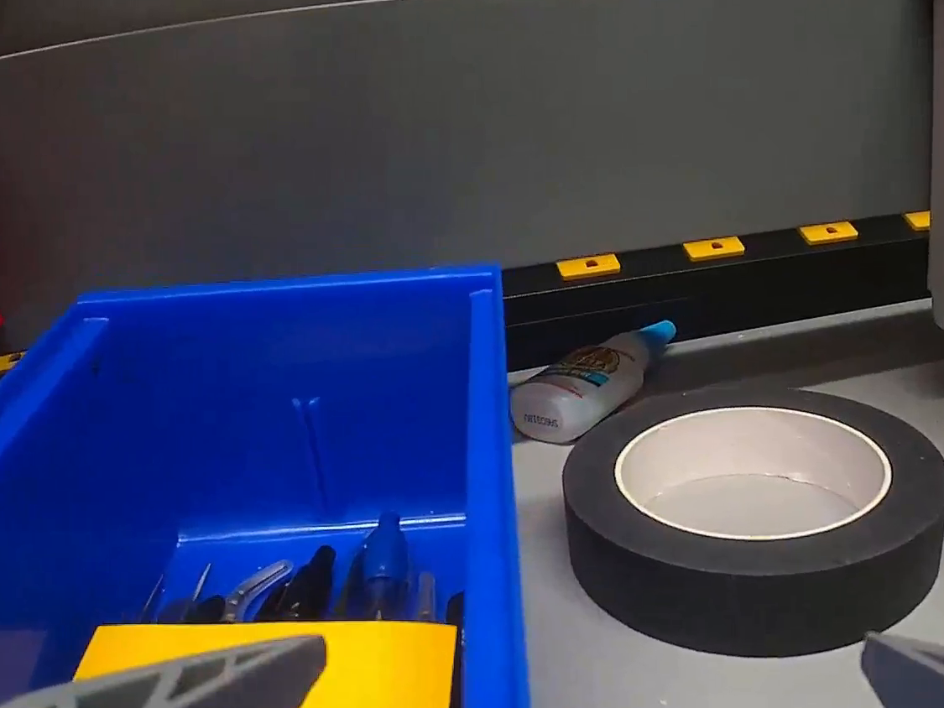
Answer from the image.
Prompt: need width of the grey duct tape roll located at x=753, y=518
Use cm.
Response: 10.0

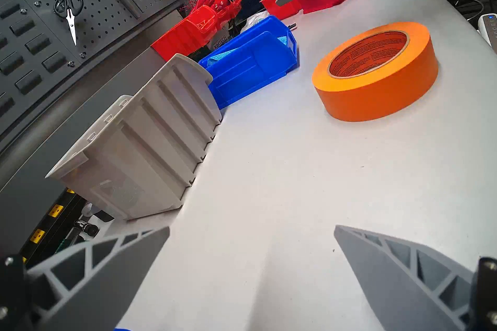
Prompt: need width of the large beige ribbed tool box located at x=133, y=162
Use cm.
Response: 23.5

